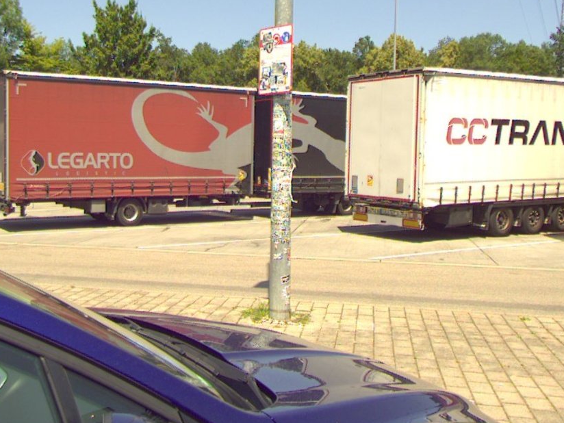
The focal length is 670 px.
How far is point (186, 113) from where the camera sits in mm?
19657

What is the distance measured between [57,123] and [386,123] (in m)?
8.49

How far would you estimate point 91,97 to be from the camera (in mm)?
17783

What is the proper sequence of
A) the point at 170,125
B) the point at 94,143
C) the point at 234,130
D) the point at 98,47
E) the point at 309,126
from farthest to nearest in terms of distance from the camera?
1. the point at 98,47
2. the point at 309,126
3. the point at 234,130
4. the point at 170,125
5. the point at 94,143

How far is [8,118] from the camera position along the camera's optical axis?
16.5 metres

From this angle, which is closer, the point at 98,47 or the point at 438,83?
the point at 438,83

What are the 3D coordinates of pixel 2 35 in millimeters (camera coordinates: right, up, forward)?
(-17038, 10298, 38898)

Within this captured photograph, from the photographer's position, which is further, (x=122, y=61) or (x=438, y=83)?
(x=122, y=61)

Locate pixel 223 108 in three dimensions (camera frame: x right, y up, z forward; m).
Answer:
(-1.83, 3.02, 20.47)

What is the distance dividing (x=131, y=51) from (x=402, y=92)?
1170 inches

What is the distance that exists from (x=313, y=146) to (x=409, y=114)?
6650mm

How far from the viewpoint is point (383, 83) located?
1702cm

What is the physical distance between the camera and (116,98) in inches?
719

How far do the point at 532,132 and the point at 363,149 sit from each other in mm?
4752

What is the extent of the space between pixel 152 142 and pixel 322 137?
6.36 metres

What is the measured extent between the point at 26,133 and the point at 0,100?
103cm

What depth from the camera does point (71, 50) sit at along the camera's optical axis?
43.9 m

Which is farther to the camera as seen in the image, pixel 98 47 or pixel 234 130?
pixel 98 47

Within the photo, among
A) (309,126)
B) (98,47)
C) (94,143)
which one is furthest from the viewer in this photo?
(98,47)

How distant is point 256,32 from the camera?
21.6 ft

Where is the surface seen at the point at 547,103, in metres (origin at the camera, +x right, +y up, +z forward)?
(7.08, 2.83, 19.29)

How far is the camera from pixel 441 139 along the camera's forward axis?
55.3ft

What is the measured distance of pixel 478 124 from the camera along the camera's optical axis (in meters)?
17.6
